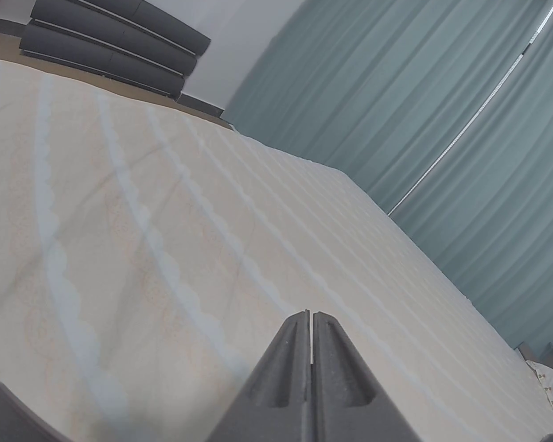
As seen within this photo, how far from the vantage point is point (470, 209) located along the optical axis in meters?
1.02

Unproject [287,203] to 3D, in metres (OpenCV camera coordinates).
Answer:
(0.019, -0.030, 0.386)

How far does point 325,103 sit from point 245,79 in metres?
0.84

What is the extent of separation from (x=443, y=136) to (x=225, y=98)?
1775 mm

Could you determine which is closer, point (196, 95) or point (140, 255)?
point (140, 255)

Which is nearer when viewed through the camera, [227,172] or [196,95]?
[227,172]

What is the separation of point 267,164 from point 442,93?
51.03 inches

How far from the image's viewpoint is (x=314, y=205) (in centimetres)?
46.7

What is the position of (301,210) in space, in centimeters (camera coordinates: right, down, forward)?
(4.4, -1.9, 40.1)

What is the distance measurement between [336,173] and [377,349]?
0.83 m

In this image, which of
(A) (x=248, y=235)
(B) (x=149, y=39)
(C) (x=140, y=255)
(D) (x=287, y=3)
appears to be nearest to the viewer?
(C) (x=140, y=255)

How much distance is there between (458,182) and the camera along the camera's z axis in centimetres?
103.9

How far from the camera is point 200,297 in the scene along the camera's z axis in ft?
0.53

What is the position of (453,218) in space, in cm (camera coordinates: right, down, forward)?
(100.9, 0.3, 107.9)

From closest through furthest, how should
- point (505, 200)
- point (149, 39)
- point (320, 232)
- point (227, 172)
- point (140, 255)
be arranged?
point (140, 255) → point (227, 172) → point (320, 232) → point (505, 200) → point (149, 39)

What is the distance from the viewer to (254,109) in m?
1.82

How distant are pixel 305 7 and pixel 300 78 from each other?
70.6cm

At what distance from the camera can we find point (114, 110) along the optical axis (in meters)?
0.25

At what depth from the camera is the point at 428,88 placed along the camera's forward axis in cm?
105.8

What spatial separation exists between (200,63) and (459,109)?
184.1cm

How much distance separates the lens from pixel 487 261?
0.98 metres

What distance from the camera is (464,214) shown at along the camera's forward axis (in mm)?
1040
